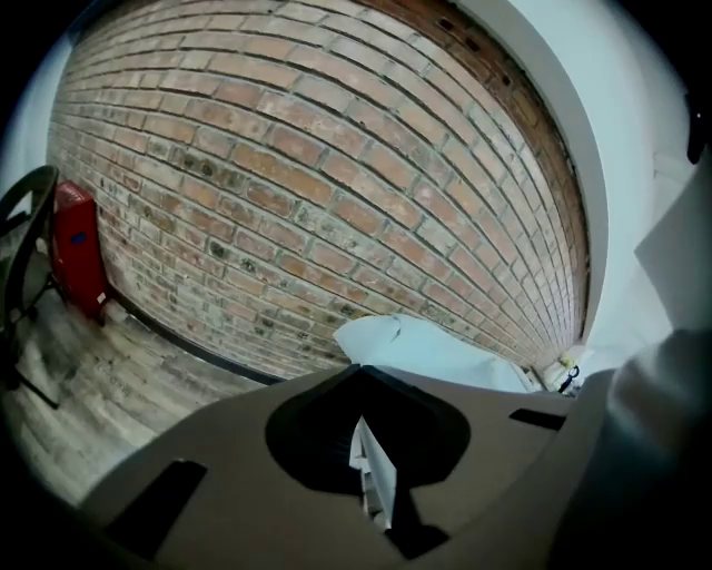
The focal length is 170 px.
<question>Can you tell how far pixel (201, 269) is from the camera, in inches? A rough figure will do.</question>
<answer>14 inches</answer>
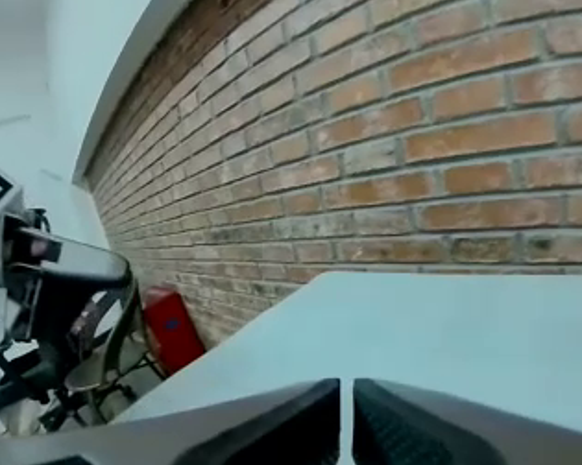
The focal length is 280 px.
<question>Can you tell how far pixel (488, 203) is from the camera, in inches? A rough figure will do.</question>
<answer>14 inches</answer>
